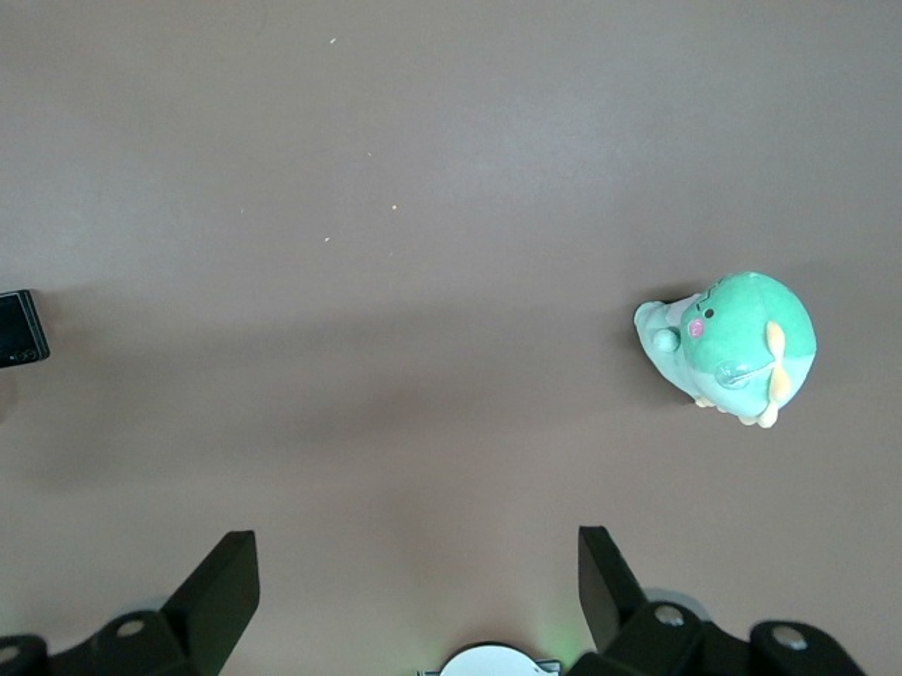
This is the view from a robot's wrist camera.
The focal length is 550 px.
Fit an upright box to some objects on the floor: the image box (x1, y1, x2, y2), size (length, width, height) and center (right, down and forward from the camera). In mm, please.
- green plush toy: [634, 272, 816, 428]; [119, 99, 179]; [246, -6, 518] mm

